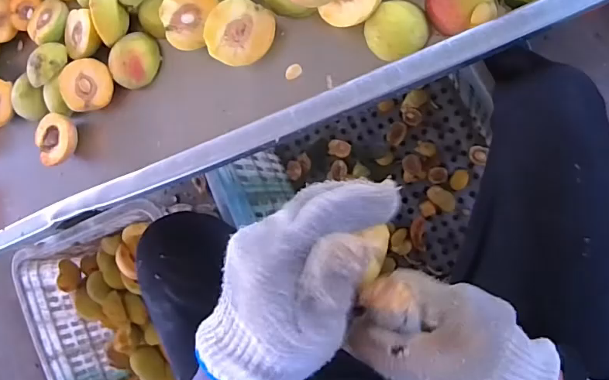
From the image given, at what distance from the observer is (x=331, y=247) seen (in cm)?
20.8

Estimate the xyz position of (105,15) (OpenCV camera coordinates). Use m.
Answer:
(-0.207, -0.171, 0.435)

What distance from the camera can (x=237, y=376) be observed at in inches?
10.03

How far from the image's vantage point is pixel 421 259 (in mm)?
785

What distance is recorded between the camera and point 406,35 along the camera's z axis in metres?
0.377

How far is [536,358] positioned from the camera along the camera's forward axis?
24.8 cm

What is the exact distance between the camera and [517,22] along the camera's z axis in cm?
32.1

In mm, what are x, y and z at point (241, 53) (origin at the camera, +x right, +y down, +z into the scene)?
(-59, -124, 419)

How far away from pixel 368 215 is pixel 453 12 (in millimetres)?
214

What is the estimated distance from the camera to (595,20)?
0.701 meters

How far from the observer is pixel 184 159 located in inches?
15.62

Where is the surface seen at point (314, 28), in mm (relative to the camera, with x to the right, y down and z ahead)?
(9, -149, 424)

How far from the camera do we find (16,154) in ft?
1.823

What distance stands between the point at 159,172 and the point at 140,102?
4.91 inches
